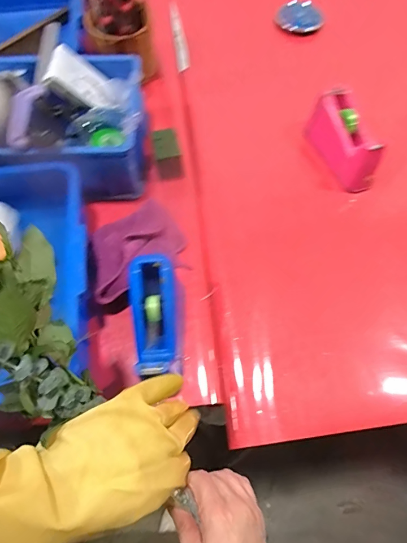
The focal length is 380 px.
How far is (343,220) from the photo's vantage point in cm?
75.5

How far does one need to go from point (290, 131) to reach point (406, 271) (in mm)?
426

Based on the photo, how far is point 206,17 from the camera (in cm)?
100.5

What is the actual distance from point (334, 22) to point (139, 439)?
3.654ft

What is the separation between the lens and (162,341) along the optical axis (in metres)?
0.575

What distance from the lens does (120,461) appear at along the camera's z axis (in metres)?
0.298

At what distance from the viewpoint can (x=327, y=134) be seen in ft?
2.498

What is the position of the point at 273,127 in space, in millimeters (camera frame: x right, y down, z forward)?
(167, -345, 903)

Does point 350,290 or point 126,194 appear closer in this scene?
point 350,290

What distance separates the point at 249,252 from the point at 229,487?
0.444 m

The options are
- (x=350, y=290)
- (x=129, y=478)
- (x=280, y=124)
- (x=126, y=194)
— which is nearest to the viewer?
(x=129, y=478)

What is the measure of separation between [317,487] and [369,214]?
95.0cm

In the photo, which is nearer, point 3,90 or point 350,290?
point 350,290

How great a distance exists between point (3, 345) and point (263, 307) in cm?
45.4

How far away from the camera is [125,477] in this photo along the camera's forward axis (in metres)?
0.292

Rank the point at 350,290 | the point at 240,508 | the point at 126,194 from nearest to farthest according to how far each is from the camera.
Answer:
the point at 240,508, the point at 350,290, the point at 126,194

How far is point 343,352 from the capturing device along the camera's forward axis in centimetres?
63.1

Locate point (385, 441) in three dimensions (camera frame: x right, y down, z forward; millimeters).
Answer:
(603, 563, 1250)

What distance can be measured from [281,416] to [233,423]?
0.076 m

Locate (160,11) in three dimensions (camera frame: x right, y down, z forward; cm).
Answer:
(-11.1, -67.7, 98.3)

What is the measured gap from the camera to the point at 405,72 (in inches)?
37.83

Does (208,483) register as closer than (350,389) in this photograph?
Yes

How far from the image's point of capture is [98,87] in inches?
28.48
